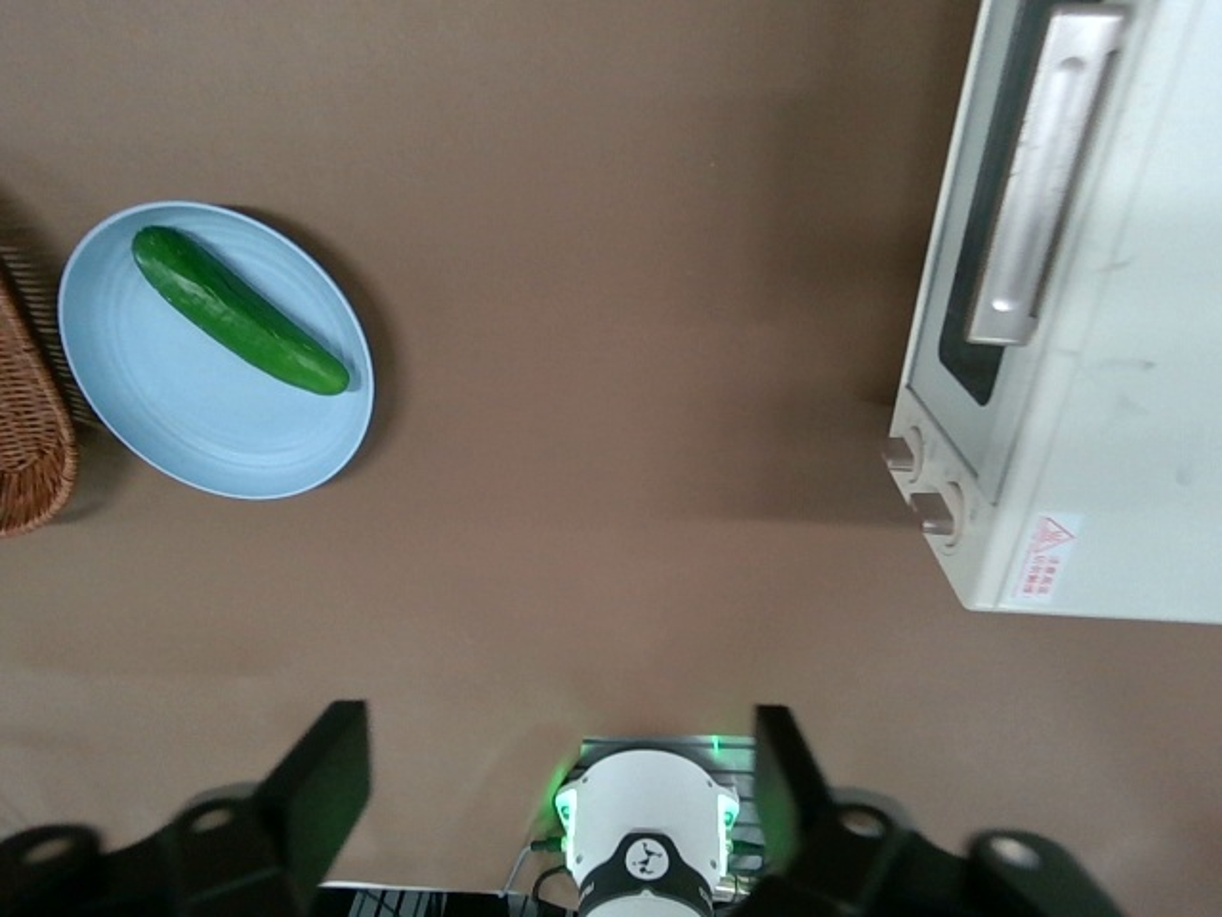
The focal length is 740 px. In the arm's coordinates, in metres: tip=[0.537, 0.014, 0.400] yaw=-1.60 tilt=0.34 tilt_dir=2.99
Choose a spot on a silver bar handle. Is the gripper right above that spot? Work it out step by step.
Silver bar handle: at (1083, 29)
Going straight down, the gripper lands at: (629, 277)
Offset right in the image ~ 0.178 m
Offset up in the image ~ 0.136 m
Image right, in the arm's axes = (cos(yaw), sin(yaw)) = (cos(-1.60), sin(-1.60)) = (-0.029, -1.000)
Image up, in the arm's axes = (-sin(yaw), cos(yaw)) = (1.000, -0.029)
Move = offset right * image right + offset up * image up = 0.178 * (-0.029, -1.000) + 0.136 * (1.000, -0.029) = (0.131, -0.182) m
Target = tip + move = (0.537, 0.014) + (0.131, -0.182) = (0.668, -0.168) m
Length of the move = sqrt(0.131**2 + (-0.182)**2) = 0.224 m
Lined up (within 0.02 m)? 0.224 >= 0.02, so no
